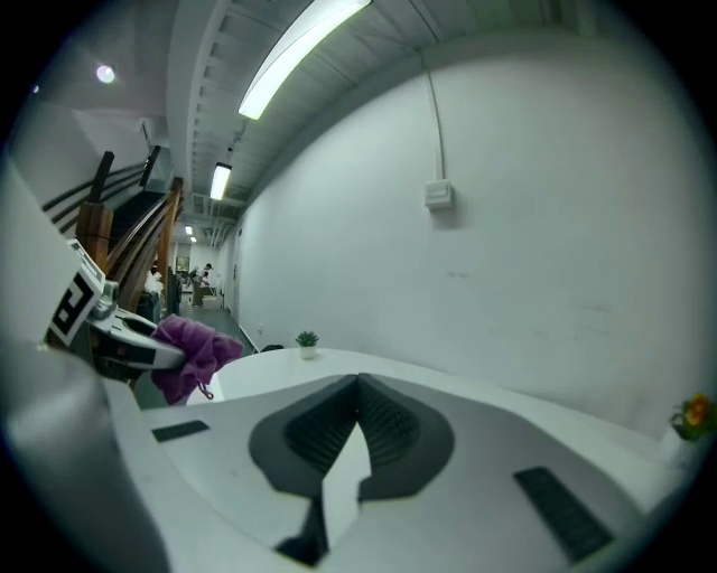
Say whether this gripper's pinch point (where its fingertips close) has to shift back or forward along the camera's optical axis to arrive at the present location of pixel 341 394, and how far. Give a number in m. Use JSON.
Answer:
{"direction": "back", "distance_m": 0.019}

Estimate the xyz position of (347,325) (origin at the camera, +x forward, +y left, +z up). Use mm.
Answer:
(791, 51, -174)

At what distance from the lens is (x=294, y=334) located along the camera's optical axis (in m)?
1.149

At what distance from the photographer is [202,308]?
3.419 meters

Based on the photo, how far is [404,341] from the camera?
59.2 centimetres

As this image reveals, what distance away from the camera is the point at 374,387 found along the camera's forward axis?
8.6 cm

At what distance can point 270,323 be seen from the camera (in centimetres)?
146.9

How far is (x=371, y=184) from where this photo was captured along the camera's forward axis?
717 mm

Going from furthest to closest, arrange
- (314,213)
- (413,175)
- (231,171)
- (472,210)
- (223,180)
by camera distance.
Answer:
(231,171) > (223,180) > (314,213) > (413,175) > (472,210)

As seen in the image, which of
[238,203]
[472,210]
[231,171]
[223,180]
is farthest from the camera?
[238,203]

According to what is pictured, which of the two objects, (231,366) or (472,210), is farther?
(472,210)

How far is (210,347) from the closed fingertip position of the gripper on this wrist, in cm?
18.8

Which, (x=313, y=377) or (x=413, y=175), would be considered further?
(x=413, y=175)

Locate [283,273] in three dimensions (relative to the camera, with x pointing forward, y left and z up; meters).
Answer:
(1.287, 0.596, 0.119)

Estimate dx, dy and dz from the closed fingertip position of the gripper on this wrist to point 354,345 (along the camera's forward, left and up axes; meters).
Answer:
(0.649, 0.012, -0.208)

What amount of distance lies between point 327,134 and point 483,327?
4.981 ft

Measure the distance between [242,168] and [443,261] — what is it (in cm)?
301.6

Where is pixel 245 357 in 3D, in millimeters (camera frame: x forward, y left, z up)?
(464, 362, -222)

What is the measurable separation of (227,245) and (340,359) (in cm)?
502.9

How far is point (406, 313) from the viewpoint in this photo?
597 millimetres

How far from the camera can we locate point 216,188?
1886mm

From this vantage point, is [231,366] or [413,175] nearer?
[231,366]

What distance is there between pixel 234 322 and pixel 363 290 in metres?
3.315

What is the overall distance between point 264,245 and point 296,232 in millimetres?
753

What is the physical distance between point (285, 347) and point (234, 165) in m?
2.653

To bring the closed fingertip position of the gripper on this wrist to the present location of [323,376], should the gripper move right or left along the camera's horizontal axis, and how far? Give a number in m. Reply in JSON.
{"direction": "left", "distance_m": 0.091}

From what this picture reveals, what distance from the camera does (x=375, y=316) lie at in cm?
68.4
